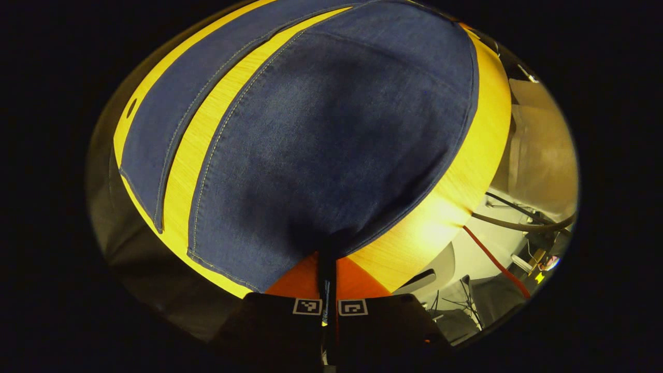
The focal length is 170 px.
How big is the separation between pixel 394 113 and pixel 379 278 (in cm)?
18.6

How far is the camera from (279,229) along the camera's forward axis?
132mm

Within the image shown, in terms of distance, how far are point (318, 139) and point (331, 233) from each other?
8.6 centimetres

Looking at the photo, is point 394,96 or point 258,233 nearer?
point 394,96

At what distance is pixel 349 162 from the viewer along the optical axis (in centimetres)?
12.0

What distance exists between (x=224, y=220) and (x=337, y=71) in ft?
0.584

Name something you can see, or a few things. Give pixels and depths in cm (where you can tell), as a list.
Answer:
- yellow wooden table (456, 191): 13.2 cm
- red cord (493, 259)
- chair (430, 274): 24.7 cm

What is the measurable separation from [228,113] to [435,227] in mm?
231

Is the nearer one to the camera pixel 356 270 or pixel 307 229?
pixel 356 270

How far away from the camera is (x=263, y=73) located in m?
0.100

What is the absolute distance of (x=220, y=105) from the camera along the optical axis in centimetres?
10.9

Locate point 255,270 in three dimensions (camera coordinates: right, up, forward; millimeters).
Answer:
(-80, -98, 142)

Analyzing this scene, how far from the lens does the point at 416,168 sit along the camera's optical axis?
12.0 centimetres

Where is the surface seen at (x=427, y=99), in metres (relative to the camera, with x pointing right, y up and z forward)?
(0.082, 0.087, 0.106)

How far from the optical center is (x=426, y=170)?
0.120 metres

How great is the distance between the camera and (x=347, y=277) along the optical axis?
9.3 cm

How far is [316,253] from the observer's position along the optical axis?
0.131 metres
